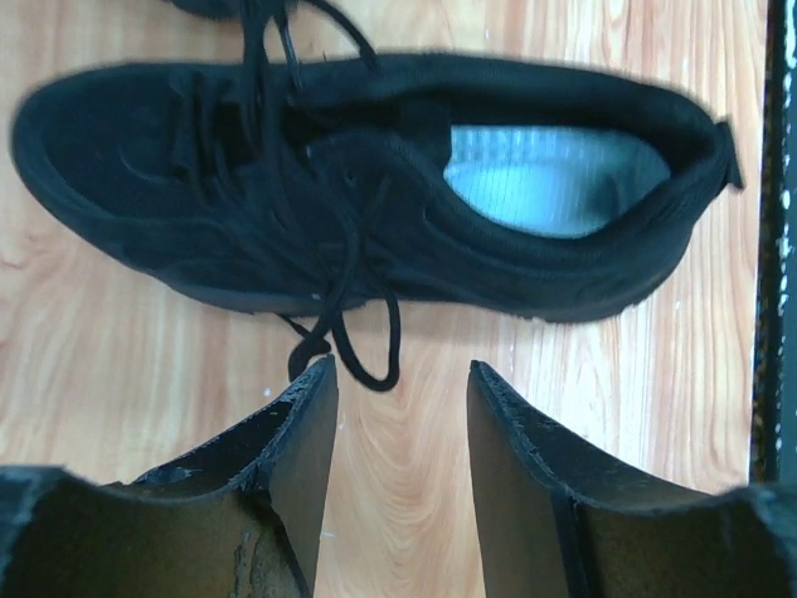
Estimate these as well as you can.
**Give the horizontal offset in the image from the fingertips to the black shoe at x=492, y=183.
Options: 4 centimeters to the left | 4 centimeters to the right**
4 centimeters to the right

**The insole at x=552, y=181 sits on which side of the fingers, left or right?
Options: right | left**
right

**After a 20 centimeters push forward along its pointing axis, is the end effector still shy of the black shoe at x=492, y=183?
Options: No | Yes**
No

